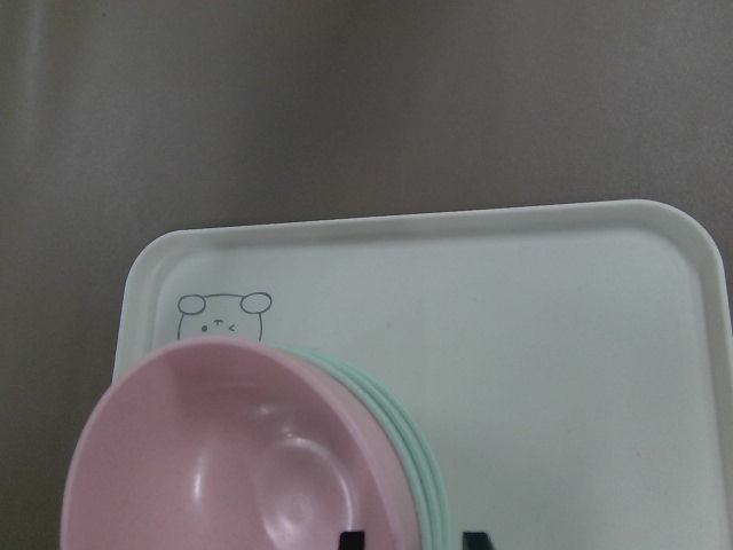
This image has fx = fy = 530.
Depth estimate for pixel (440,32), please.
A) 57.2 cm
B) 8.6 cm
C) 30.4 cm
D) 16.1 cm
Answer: C)
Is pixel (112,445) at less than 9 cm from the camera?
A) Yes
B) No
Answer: B)
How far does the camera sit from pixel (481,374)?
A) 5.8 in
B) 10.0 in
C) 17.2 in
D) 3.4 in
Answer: B)
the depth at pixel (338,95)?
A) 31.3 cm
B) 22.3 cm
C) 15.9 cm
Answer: A)
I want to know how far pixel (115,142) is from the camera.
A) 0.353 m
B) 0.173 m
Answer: A)
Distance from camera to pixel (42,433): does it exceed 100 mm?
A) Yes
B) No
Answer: A)
